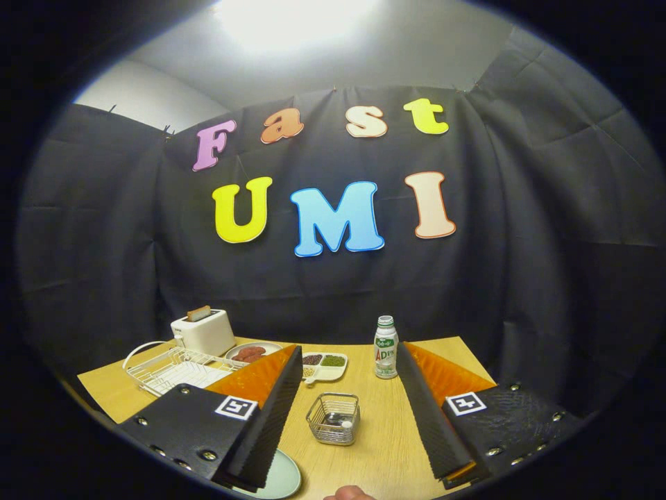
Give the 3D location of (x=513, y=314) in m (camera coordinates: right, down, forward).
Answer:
(0.662, 0.267, 0.610)

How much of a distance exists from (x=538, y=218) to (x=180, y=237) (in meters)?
1.538

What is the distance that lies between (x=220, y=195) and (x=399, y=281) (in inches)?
34.82

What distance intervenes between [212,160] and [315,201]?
624 millimetres

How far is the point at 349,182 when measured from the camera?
2.800 ft

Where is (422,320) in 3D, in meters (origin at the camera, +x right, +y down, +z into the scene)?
(0.341, 0.311, 0.789)

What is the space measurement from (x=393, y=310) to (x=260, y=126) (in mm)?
1136

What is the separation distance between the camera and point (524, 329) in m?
0.544

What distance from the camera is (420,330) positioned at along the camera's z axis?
2.589 ft

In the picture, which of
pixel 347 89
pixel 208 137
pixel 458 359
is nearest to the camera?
pixel 458 359

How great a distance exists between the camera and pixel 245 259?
2.985 ft

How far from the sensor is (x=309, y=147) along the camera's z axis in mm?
883

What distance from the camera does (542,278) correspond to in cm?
50.9

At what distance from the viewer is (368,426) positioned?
0.971 ft

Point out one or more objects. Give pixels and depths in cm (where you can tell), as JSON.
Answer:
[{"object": "wooden table", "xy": [379, 431]}, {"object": "basket", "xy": [334, 418], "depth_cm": 31.7}]

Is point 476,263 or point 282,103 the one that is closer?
point 476,263

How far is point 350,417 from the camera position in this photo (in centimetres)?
32.1
